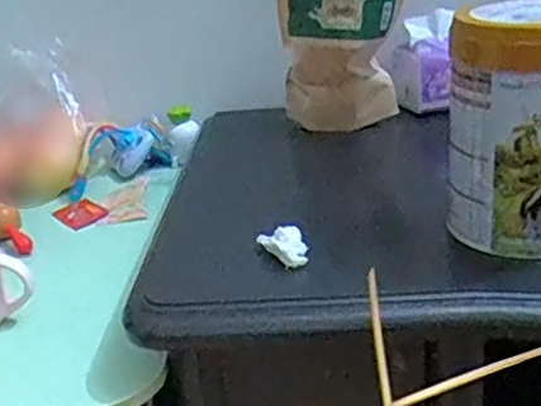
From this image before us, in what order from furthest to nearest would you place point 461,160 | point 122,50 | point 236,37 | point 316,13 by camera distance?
1. point 122,50
2. point 236,37
3. point 316,13
4. point 461,160

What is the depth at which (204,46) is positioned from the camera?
104.0cm

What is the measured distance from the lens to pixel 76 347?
67.7 centimetres

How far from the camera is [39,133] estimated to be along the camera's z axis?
0.953m

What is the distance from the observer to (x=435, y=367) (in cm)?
61.8

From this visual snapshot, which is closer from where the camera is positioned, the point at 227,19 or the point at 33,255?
the point at 33,255

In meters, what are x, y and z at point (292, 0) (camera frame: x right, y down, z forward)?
(0.026, -0.247, 0.899)

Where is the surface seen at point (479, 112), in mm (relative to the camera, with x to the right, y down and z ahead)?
(164, -71, 579)

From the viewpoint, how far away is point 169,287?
63.2 centimetres

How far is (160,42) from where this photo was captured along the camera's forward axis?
109.0cm

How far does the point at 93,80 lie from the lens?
1.159 m

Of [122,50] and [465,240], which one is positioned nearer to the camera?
[465,240]

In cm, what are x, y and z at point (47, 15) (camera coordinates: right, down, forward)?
(-34.0, -28.5, 112.1)

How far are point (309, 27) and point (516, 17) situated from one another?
0.368m

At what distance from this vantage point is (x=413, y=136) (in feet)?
3.140

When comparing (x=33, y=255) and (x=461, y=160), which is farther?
(x=33, y=255)

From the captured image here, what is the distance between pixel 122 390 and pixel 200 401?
78mm

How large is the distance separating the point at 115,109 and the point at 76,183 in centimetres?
25.0

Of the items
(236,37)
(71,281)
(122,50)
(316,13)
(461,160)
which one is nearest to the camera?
(461,160)

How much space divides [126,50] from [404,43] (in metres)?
0.432

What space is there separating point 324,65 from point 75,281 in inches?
15.31

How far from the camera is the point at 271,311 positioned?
1.887 ft

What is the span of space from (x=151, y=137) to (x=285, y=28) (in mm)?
236
